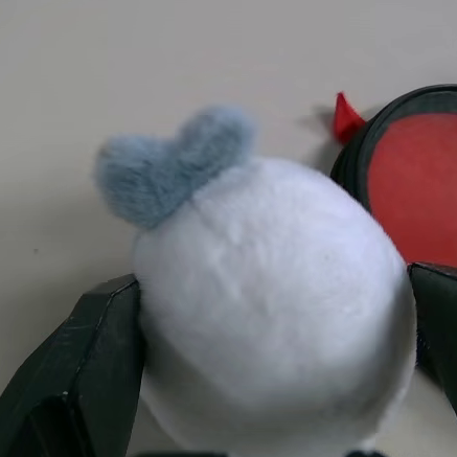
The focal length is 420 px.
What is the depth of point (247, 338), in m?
0.077
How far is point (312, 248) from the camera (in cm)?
8.2
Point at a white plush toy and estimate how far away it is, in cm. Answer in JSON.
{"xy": [273, 296], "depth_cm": 7.8}
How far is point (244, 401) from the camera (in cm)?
7.9
